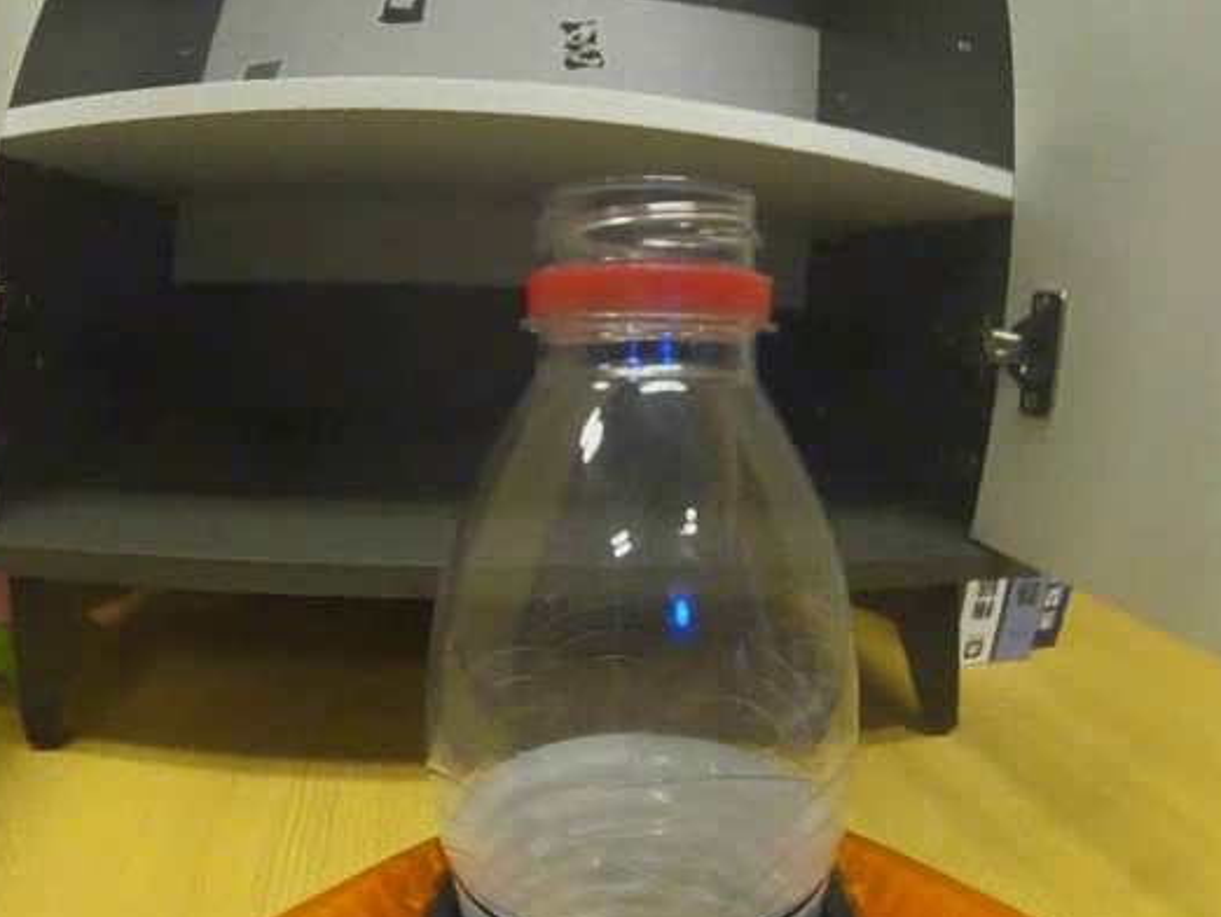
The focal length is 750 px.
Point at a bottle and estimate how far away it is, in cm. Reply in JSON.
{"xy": [637, 658], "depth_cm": 8.1}
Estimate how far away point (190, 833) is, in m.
0.257
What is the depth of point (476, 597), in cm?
8.7
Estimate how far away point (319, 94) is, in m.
0.232
